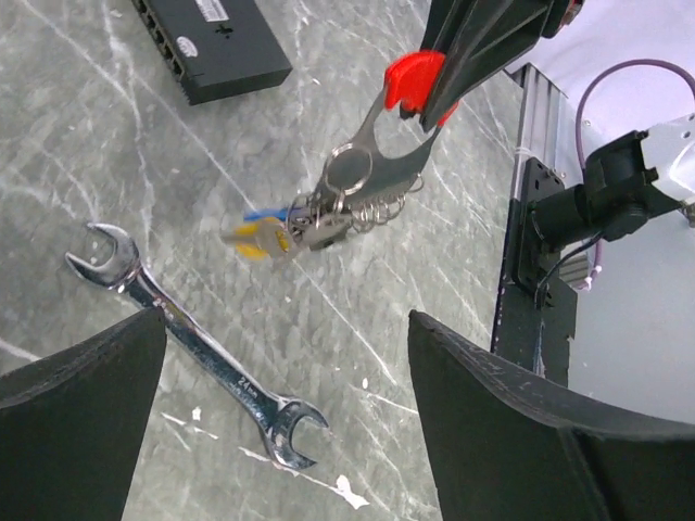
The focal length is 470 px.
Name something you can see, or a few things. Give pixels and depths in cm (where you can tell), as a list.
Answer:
- wrench (198, 347): 31.1 cm
- keys (290, 233)

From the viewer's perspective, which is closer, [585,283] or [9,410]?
[9,410]

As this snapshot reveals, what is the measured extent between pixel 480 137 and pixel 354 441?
0.409 metres

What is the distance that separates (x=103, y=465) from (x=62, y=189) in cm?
25.6

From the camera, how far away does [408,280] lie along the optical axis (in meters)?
0.451

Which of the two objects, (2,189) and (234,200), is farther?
(234,200)

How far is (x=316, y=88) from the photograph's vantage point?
460 mm

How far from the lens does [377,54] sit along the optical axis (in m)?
0.533

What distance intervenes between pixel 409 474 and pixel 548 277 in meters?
0.299

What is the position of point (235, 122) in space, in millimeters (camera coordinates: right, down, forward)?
(-96, -117, 391)

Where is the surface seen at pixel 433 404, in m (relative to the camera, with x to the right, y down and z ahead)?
(0.021, 0.036, 0.118)

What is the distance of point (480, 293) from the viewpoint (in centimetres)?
50.7

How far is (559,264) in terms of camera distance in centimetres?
57.7

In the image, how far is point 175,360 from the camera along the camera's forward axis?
0.304 metres

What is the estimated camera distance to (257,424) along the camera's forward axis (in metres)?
0.323

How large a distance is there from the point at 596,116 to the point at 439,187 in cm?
42.5

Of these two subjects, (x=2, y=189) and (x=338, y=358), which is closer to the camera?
(x=2, y=189)

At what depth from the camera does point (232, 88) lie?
38.5 cm
